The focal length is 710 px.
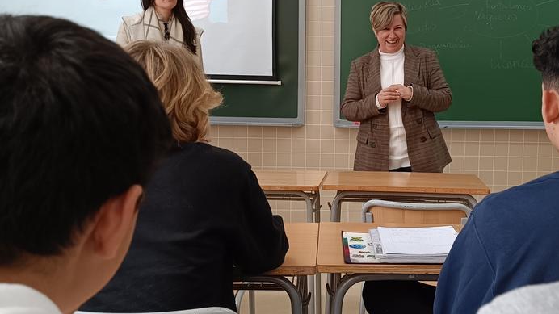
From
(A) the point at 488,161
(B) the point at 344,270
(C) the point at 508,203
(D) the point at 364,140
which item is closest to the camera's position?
(C) the point at 508,203

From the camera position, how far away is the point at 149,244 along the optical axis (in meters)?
1.94

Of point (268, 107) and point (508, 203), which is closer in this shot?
point (508, 203)

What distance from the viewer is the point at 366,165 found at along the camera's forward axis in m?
4.50

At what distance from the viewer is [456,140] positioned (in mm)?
5305

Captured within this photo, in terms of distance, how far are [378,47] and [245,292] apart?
1762mm

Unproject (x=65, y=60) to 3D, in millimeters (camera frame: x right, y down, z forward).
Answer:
(-200, -91, 695)

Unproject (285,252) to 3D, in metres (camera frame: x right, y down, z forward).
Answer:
(0.02, 0.31, 2.30)

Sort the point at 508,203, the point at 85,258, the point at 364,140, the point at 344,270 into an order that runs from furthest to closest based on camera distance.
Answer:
the point at 364,140 > the point at 344,270 > the point at 508,203 > the point at 85,258

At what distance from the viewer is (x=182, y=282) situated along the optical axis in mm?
1935

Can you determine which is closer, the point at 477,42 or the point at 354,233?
the point at 354,233

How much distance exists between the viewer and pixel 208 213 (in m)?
1.99

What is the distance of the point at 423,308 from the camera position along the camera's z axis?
7.93 feet

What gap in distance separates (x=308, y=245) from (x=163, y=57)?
85 cm

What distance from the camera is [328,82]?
17.5 feet

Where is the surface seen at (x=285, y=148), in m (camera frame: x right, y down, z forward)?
(0.05, -0.07, 5.45)

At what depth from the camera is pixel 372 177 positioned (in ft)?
12.7

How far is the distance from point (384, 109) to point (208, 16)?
1.64 meters

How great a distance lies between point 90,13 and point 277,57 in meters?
1.42

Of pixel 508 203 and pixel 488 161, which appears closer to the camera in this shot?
pixel 508 203

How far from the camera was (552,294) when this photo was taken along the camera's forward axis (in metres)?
0.63

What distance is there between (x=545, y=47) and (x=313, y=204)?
2.26 m

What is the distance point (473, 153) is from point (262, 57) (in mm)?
1750
